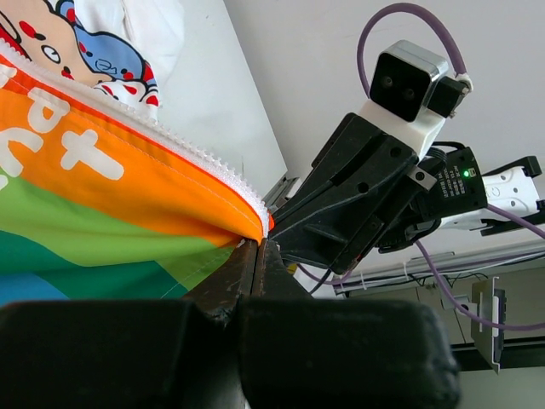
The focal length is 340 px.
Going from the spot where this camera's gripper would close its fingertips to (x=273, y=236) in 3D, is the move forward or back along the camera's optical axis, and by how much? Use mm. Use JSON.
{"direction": "forward", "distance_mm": 40}

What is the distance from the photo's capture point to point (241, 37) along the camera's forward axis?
0.774 meters

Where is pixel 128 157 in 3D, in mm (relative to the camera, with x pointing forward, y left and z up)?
(145, 63, 22)

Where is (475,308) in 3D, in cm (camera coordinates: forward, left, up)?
(86.7, -53.1, -26.3)

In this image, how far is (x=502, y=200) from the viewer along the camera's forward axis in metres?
0.418

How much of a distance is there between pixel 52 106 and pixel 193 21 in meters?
0.469

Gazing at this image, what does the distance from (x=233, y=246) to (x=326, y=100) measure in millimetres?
685

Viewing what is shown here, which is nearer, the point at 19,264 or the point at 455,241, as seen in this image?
the point at 19,264

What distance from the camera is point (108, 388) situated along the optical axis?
0.029m

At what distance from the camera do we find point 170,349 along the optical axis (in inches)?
1.37

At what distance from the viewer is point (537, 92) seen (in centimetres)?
63.9

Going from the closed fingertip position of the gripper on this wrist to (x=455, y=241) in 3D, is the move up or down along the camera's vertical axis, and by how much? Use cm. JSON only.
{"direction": "down", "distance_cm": 6.3}

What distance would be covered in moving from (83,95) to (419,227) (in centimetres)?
31.3

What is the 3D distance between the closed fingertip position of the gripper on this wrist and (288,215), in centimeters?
5.5

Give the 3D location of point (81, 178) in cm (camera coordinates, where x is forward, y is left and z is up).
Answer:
(14.7, 8.5, 1.3)

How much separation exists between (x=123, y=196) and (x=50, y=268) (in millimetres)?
47

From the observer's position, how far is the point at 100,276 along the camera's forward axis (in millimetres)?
151

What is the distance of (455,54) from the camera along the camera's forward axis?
23.4cm

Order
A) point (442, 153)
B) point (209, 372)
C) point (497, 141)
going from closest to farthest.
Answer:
point (209, 372) → point (442, 153) → point (497, 141)

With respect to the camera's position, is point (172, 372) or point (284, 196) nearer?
point (172, 372)

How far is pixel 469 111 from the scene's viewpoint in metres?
0.685

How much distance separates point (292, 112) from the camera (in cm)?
80.1

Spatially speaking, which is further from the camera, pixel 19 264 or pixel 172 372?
pixel 19 264

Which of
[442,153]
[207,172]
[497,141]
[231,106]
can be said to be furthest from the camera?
[497,141]

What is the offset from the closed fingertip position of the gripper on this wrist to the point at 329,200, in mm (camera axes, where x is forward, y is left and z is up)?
(61, -42, 21)

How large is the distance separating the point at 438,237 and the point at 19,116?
0.822m

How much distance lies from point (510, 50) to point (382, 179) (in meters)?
0.624
